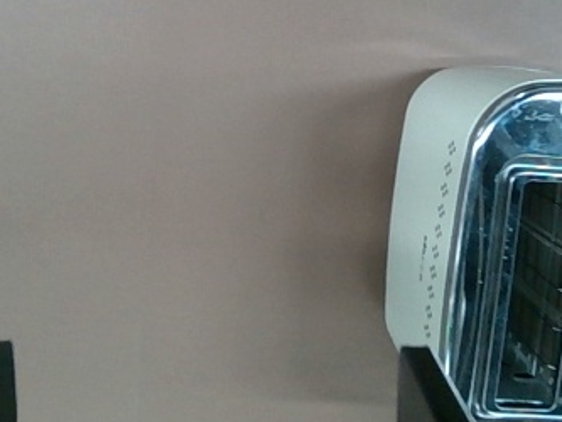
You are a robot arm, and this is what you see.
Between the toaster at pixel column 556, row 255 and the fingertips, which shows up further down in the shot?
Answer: the fingertips
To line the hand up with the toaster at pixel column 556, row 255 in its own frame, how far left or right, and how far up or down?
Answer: right by 19.1 cm / down by 4.5 cm
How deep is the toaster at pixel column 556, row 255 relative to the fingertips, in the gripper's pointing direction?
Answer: approximately 21.6 cm
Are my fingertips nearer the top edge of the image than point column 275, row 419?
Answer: yes
